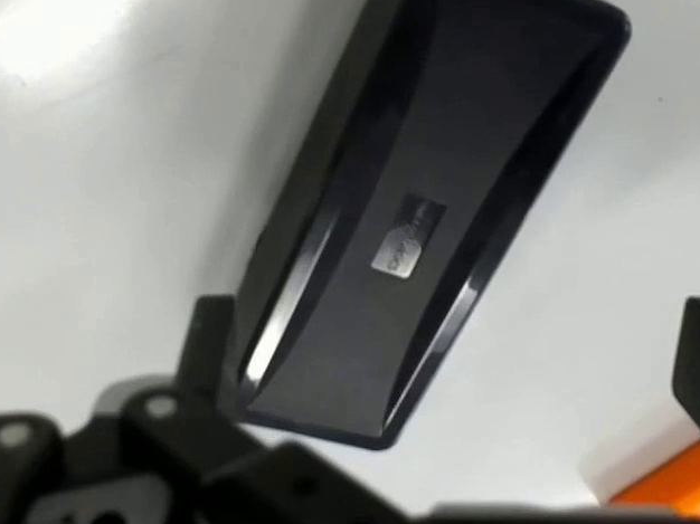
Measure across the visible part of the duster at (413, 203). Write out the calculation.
Actual size ≈ 5.6 cm
Edges: (297, 153), (509, 245)
Size in the image = √((509 − 297)² + (245 − 153)²) = 231 px
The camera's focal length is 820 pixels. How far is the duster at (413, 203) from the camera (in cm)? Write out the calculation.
Depth = focal length × actual size / size in the image = 820 × 5.6 / 231 = 19.9 cm
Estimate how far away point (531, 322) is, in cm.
23.7
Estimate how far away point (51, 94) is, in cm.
19.1
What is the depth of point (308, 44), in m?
0.19
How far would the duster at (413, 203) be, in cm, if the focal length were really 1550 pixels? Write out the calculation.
Depth = focal length × actual size / size in the image = 1550 × 5.6 / 231 = 37.6 cm
